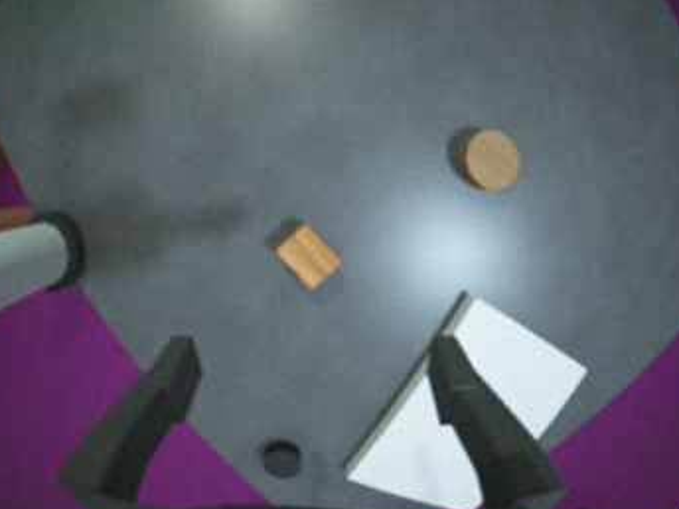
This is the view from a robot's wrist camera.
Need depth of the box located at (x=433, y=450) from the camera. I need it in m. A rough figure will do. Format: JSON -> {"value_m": 0.38}
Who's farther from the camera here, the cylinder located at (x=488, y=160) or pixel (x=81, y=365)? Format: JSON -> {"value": "pixel (x=81, y=365)"}
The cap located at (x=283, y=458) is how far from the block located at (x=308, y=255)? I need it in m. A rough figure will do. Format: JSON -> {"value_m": 0.24}
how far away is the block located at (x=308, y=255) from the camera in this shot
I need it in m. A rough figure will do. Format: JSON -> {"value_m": 0.32}
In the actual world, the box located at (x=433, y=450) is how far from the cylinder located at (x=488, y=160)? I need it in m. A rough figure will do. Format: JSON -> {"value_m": 0.32}
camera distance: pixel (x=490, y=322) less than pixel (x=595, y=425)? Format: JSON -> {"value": true}
